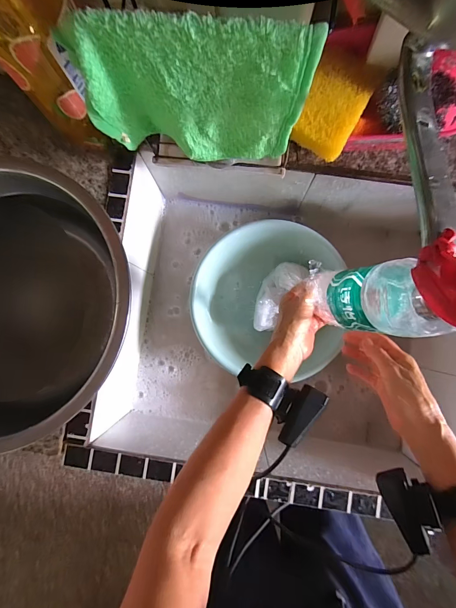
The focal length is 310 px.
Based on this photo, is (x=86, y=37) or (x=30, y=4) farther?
(x=30, y=4)

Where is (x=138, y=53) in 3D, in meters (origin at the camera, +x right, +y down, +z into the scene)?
(-0.073, -0.206, 0.253)

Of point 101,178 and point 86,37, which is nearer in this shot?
point 86,37

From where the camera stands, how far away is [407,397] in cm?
34.7

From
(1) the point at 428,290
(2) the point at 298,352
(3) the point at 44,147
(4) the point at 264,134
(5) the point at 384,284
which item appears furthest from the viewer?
(3) the point at 44,147

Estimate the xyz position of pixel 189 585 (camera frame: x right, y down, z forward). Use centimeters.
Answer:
(-2.9, 20.9, 23.1)

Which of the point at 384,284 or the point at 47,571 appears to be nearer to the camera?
the point at 384,284

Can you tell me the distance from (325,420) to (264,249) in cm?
37.7

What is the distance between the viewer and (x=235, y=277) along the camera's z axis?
0.66 metres

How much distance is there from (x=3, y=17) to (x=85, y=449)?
1.888 feet

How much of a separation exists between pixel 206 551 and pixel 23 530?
124.9 cm

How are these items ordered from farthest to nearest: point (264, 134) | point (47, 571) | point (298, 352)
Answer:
point (47, 571)
point (298, 352)
point (264, 134)

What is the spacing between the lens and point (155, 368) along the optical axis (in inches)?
25.73

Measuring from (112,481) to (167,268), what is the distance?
91.5 centimetres

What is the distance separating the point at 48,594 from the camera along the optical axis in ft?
3.57

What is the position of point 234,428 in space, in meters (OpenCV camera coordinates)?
(0.006, 0.128, 0.319)

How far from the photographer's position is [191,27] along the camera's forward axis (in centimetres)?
22.7

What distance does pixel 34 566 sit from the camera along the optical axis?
109.5cm

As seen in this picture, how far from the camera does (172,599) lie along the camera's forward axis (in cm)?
21.5

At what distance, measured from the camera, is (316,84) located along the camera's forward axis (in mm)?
342

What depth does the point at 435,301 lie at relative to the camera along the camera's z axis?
18.6 cm

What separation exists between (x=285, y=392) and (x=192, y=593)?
0.630 ft

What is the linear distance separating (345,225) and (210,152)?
41.1 cm
